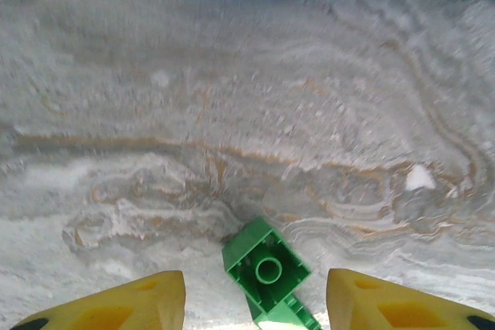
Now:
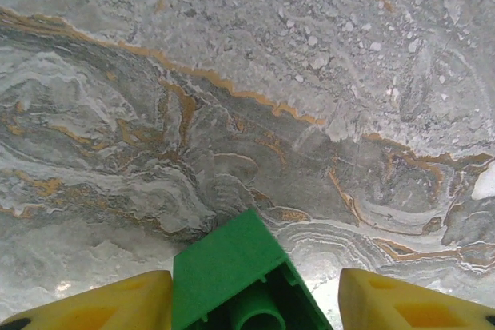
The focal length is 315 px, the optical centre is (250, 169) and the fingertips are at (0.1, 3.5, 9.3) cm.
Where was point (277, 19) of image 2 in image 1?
[259, 112]
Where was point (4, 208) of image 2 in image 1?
[135, 235]
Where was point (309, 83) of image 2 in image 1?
[284, 141]
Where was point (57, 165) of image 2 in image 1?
[158, 209]
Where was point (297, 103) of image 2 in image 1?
[279, 154]
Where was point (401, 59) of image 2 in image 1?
[335, 117]
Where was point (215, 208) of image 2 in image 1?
[244, 220]
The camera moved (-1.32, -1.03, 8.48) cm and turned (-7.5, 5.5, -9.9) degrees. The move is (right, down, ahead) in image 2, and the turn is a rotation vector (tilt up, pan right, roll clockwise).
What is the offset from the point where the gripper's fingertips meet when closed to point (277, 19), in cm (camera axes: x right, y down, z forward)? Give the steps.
Same point in image 1: (259, 112)
Lens distortion: small
Corrected for the turn = (259, 112) rotated by (7.5, -5.5, 9.9) degrees = (242, 68)
Disparity in y = 68 - 19 = 49 px
Pixels from centre = 68 - 169 = -101 px
Depth = (focal length · move down - pixels from centre · move ahead) / disparity = (315 · (-1.03) - (-101) · 8.48) / 49 = (-324.45 - (-856.48)) / 49 = 532.03 / 49 = 10.9 cm
Right of the camera = (x - centre x) · depth / focal length = (277 - 250) · 10.9 / 315 = 0.9 cm
Down from the camera = (y - centre y) · depth / focal length = (19 - 169) · 10.9 / 315 = -5.2 cm
From the fingertips = (right, down, depth) - fingertips = (0.9, -5.2, 10.9) - (0.1, 3.5, 9.3) = (0.8, -8.7, 1.6) cm
If I closed now, would that point be between the fingertips? no
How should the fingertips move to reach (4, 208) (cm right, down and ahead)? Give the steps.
Same point in image 1: (135, 235)
Lens distortion: small
Corrected for the turn = (135, 235) rotated by (7.5, -5.5, 9.9) degrees = (95, 171)
Disparity in x = 95 - 4 = 91 px
Pixels from centre = 95 - 250 = -155 px
Depth = (focal length · move right - pixels from centre · move ahead) / disparity = (315 · (-1.32) - (-155) · 8.48) / 91 = (-415.8 - (-1314.4)) / 91 = 898.6 / 91 = 9.9 cm
Right of the camera = (x - centre x) · depth / focal length = (4 - 250) · 9.9 / 315 = -7.7 cm
Down from the camera = (y - centre y) · depth / focal length = (208 - 169) · 9.9 / 315 = 1.2 cm
From the fingertips = (right, down, depth) - fingertips = (-7.7, 1.2, 9.9) - (0.1, 3.5, 9.3) = (-7.8, -2.3, 0.6) cm
If I closed now, would that point be between the fingertips? no
